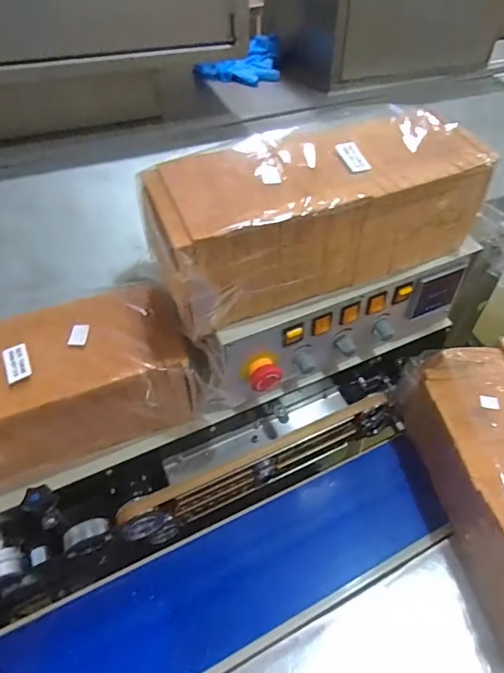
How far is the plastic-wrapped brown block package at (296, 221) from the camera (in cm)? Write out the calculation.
Edges: (154, 258), (494, 152)
Physical size ≈ 38.0 cm
Size in the image = √((494 − 154)² + (258 − 152)²) = 356 px
Focal length ≈ 460 px
Distance = focal length × physical size ÷ size in the image = 460 × 38.0 ÷ 356 = 49.1 cm
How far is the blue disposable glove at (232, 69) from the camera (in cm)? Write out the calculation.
Edges: (194, 73), (278, 53)
Physical size ≈ 14.1 cm
Size in the image = √((278 − 194)² + (73 − 53)²) = 86 px
Distance = focal length × physical size ÷ size in the image = 460 × 14.1 ÷ 86 = 75.4 cm
